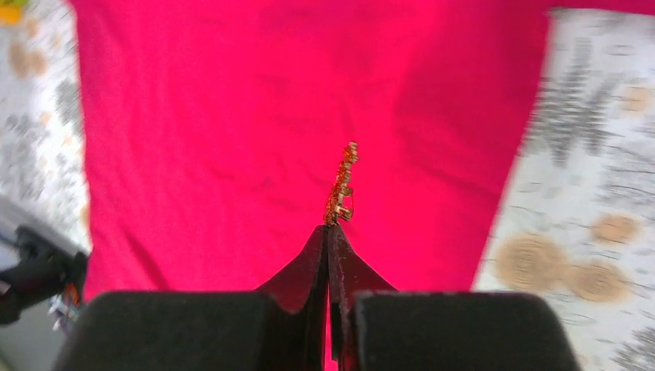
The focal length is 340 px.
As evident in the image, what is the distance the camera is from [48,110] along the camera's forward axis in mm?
419

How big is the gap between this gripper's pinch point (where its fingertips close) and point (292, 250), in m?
0.17

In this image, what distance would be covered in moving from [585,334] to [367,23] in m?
0.27

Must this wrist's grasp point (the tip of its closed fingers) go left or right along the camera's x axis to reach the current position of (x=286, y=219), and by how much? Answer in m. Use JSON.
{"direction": "left", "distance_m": 0.039}

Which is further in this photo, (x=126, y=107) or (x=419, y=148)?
(x=126, y=107)

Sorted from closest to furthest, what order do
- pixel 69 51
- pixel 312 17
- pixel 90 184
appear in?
pixel 312 17 < pixel 69 51 < pixel 90 184

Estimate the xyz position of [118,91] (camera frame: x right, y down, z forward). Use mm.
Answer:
(-229, -105, 357)

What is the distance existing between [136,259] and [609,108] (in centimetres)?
47.1

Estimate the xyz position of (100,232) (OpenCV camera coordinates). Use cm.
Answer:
(-29.8, 5.5, 42.8)

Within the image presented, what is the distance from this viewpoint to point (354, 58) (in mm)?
249

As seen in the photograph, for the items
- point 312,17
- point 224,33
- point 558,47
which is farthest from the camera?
point 224,33

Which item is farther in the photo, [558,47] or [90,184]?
[90,184]

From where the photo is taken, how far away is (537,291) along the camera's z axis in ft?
0.78

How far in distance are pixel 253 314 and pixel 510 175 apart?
0.24 m

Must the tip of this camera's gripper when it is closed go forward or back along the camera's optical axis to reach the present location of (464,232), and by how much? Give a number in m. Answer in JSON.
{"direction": "forward", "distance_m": 0.099}

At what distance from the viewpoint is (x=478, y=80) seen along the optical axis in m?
0.22

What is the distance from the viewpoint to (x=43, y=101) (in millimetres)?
419

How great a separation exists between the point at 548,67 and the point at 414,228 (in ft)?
0.46

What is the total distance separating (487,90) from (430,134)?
46mm

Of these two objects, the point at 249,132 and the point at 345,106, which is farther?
the point at 249,132

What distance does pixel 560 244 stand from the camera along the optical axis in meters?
0.23

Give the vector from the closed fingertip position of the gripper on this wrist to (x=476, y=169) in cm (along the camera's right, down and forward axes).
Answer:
(10.4, -3.2, 8.5)

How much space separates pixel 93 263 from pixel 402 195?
16.91 inches

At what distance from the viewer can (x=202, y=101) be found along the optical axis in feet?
1.03

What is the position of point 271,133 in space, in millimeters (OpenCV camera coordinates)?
(-52, -49, 293)

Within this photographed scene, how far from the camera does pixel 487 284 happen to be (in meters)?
0.25

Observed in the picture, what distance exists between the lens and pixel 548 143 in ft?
0.71
